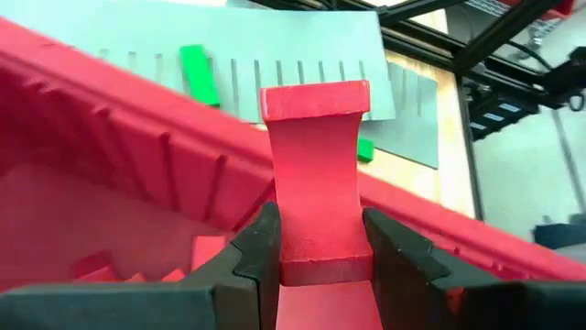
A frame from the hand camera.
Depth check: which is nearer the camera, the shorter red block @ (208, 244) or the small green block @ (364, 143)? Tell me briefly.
The shorter red block, it seems.

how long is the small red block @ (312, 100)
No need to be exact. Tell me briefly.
3 cm or so.

